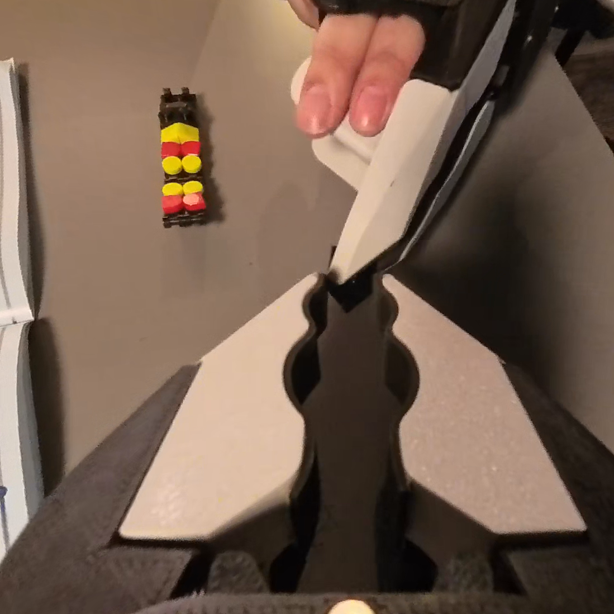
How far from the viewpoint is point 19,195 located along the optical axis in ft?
0.654

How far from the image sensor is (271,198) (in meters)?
0.209

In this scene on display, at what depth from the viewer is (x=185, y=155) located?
206 mm

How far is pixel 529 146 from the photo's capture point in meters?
0.226

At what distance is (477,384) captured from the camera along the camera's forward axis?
0.086 metres

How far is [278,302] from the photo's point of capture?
118mm

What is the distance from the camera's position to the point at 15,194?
0.199 meters

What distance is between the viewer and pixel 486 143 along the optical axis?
0.226 meters

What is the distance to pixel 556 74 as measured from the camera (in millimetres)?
250
